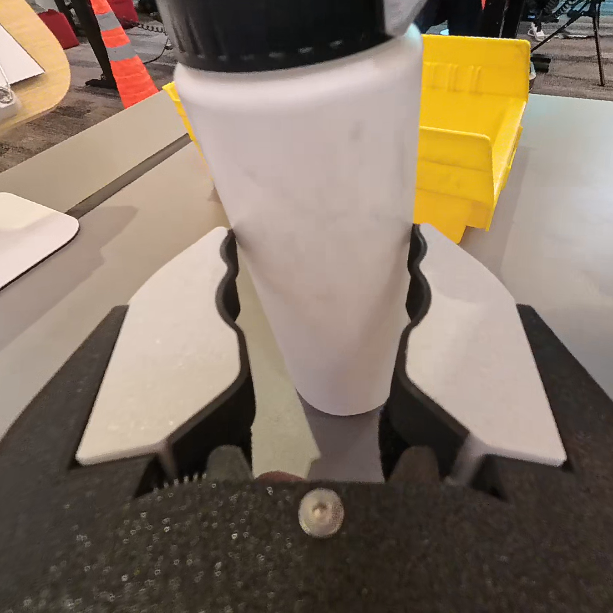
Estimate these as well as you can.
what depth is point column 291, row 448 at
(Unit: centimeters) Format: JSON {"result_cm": 21.4}
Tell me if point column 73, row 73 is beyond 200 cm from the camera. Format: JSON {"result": true}
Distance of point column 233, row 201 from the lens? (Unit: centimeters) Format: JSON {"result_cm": 10.8}
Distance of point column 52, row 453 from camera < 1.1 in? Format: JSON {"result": false}
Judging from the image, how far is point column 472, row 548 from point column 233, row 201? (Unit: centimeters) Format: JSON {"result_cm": 9.6}
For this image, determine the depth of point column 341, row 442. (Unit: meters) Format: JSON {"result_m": 0.213}
